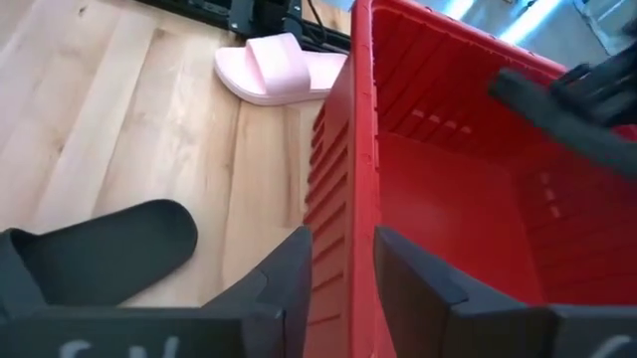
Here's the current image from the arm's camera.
> If x runs from the photo's left edge rightward, is the pink slide located at (x=275, y=74)'s x minus the black slide located at (x=85, y=265)'s x negative?
Options: yes | no
no
> If the image were displayed upside down on a monitor, which of the pink slide located at (x=275, y=74) or the black slide located at (x=85, y=265) would a viewer see further down the screen?
Options: the black slide | the pink slide
the pink slide
> Would a person facing the camera need to reach to their right to get the black slide located at (x=85, y=265)?
Options: no | yes
yes
> Suppose we store range-from-camera for the pink slide located at (x=275, y=74) and the black slide located at (x=85, y=265). Which gets the maximum of the two ranges, the black slide located at (x=85, y=265) or the pink slide located at (x=275, y=74)?
Options: the black slide | the pink slide
the pink slide
